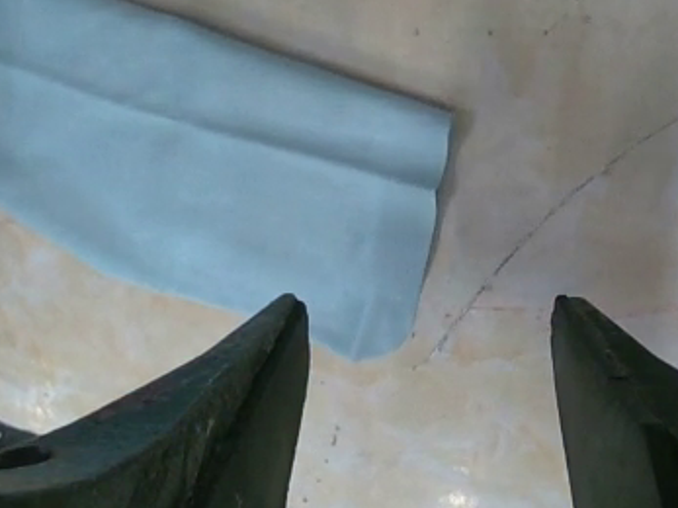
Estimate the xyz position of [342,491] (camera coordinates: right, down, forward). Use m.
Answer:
(0.002, 0.064, 0.213)

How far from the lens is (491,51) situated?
0.519 feet

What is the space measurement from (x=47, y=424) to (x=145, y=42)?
0.411ft

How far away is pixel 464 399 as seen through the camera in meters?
0.19

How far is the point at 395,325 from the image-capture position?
0.619ft

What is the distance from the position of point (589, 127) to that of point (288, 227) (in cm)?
7.6

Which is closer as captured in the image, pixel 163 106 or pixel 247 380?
pixel 247 380

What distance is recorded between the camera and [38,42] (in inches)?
7.91

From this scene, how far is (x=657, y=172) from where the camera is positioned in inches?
6.01

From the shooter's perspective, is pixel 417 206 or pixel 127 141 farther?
pixel 127 141

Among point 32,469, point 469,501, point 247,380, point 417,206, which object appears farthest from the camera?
point 469,501

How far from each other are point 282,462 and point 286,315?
24 mm

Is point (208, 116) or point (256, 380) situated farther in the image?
point (208, 116)

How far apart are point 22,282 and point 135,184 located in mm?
53

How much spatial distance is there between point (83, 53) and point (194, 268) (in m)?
0.06

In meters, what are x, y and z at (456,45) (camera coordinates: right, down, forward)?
(0.025, -0.045, 0.161)

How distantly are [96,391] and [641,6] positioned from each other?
0.18 meters

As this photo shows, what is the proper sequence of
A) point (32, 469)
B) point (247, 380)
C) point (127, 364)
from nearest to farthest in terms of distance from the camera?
point (32, 469) < point (247, 380) < point (127, 364)

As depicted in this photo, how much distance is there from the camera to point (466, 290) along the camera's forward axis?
0.18m

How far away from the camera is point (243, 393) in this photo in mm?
103

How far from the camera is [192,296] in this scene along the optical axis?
210 mm

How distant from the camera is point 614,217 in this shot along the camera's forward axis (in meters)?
0.16

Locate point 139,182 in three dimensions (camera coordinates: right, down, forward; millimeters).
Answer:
(-50, -19, 204)
